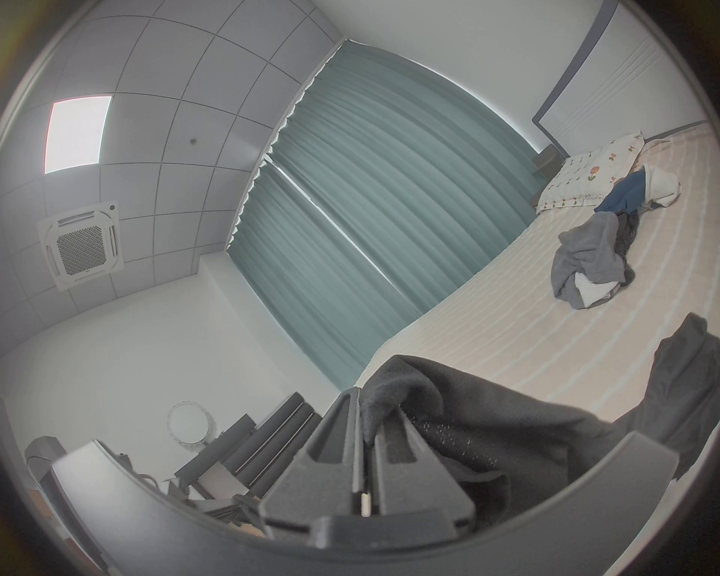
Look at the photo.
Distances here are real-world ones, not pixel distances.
1. Can you measure the point at <207, 274> to the point at <276, 177>?
1.74 meters
2. How far is the point at <445, 136> from the point at <358, 142>?
0.77 meters
3. Looking at this photo, is the point at <276, 177> or the point at <207, 274> farther from where the picture was taken?
the point at <207, 274>
4. whats closer to the camera the point at <266, 380> or the point at <358, 142>
the point at <358, 142>
